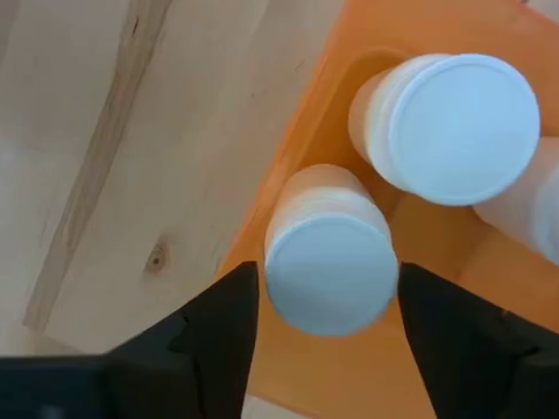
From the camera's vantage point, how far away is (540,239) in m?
0.114

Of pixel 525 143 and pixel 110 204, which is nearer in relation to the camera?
pixel 525 143

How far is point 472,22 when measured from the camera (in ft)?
0.503

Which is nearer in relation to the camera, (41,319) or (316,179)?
(316,179)

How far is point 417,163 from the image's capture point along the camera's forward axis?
9.9 cm

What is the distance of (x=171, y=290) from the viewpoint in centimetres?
19.9

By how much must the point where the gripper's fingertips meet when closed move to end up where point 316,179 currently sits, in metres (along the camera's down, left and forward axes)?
(-0.031, 0.002, 0.027)

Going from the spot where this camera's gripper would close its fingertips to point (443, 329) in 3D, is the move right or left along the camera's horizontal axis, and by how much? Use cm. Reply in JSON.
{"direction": "right", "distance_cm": 2.0}

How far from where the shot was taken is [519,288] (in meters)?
0.181

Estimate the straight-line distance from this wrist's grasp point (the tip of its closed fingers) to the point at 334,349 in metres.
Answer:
0.103

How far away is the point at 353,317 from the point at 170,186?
0.122 metres

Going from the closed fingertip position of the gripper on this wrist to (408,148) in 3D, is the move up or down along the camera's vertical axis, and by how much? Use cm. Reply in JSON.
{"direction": "up", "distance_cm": 3.6}

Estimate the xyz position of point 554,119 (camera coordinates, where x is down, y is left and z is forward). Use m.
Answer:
(-0.040, -0.122, 0.160)

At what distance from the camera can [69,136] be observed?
0.185m

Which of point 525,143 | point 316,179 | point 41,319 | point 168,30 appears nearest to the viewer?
point 525,143

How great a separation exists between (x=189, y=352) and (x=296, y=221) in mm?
45

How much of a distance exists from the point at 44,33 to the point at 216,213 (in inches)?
4.35

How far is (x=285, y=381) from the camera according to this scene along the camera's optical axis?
200 millimetres

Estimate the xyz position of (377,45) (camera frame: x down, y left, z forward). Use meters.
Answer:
(-0.068, -0.041, 0.156)

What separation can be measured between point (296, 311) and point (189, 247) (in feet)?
0.350

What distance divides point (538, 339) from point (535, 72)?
0.142 m

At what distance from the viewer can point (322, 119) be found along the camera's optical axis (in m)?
0.162

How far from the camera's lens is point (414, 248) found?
17.8 centimetres

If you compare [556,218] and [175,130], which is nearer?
[556,218]

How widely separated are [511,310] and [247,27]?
0.611 ft

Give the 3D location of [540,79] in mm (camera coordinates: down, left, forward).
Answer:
(-56, -113, 157)

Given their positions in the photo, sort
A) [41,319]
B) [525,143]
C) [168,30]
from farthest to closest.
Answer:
[41,319], [168,30], [525,143]
